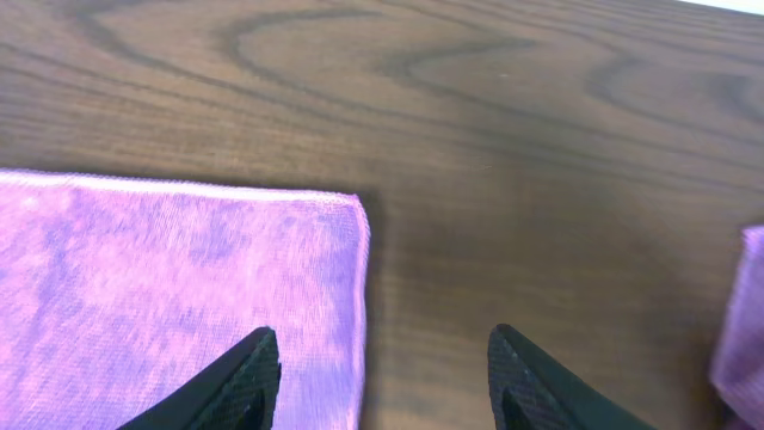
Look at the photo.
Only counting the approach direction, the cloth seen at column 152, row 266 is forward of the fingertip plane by 9.0 centimetres.
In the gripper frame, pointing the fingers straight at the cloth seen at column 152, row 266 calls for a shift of 11.3 centimetres left and 3.2 centimetres down.
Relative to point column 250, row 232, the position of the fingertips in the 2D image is lower.
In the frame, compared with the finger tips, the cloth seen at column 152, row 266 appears higher.
